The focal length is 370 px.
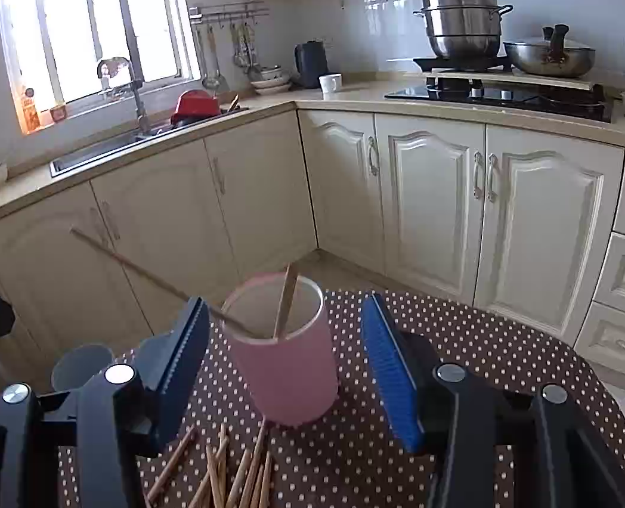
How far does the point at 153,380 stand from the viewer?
7.7 cm

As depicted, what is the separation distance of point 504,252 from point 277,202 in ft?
3.05

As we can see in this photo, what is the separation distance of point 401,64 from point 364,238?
895mm

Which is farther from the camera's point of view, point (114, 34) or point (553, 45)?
point (114, 34)

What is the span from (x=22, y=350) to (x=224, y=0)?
1920 millimetres

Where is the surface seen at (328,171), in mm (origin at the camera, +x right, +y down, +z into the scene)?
(69, -339, 1490)

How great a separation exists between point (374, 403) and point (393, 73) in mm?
1751

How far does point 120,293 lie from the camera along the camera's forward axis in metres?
1.19

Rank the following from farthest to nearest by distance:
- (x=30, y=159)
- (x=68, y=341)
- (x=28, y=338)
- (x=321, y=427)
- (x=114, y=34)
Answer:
1. (x=114, y=34)
2. (x=30, y=159)
3. (x=68, y=341)
4. (x=28, y=338)
5. (x=321, y=427)

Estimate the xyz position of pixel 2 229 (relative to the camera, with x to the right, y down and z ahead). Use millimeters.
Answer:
(-953, -42, 836)

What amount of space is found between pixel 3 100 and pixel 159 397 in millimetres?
1744

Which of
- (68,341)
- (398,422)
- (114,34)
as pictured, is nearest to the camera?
(398,422)

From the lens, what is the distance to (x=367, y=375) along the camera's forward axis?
0.34 meters

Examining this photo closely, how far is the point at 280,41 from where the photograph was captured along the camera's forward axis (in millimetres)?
1888

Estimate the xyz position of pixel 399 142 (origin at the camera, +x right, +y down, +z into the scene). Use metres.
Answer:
(0.294, -0.362, 1.158)

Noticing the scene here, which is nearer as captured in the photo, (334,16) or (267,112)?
(267,112)

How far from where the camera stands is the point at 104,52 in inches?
54.47

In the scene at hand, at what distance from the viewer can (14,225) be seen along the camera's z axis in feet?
2.83

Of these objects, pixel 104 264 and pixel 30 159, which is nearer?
pixel 104 264

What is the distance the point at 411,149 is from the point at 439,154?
0.11 metres

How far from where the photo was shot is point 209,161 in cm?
126.8

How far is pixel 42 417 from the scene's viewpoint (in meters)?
0.06

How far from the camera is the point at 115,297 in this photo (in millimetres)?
1184
